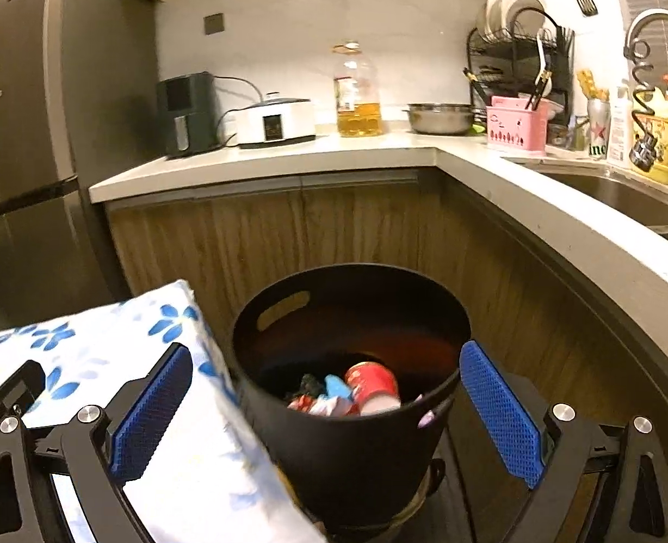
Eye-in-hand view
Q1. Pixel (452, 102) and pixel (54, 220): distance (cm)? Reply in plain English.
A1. Somewhere around 148.3 centimetres.

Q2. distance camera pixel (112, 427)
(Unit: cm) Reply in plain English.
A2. Close to 6.4 centimetres.

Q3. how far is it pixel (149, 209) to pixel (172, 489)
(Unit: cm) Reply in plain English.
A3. Roughly 79.8 centimetres in a straight line.

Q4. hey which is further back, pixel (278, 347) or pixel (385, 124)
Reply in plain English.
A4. That would be pixel (385, 124).

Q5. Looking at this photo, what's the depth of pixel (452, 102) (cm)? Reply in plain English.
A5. Close to 117.4 centimetres.

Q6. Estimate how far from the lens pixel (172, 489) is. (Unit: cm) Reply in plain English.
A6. It's 21.1 centimetres away.

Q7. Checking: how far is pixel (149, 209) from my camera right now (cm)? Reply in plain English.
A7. About 81.5 centimetres.

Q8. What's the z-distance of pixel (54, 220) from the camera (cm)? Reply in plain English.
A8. About 68.1 centimetres.

